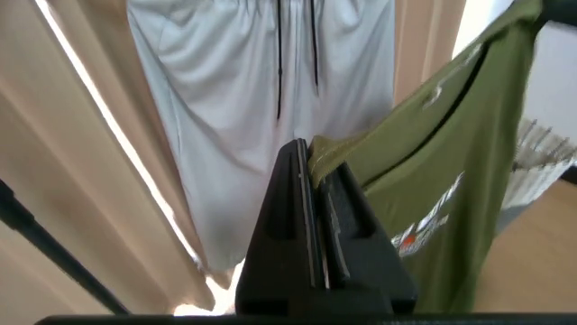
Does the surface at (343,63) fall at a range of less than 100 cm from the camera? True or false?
true

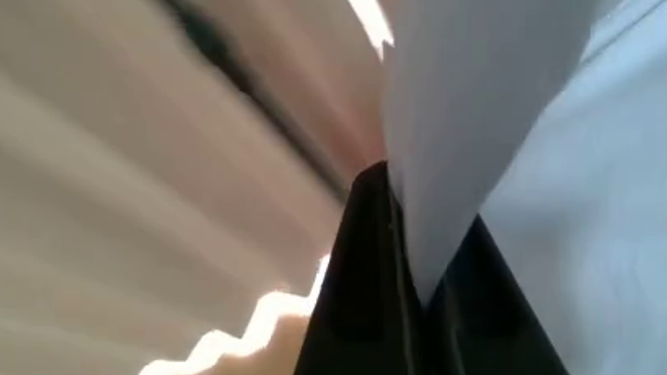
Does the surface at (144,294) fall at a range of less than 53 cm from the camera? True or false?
false

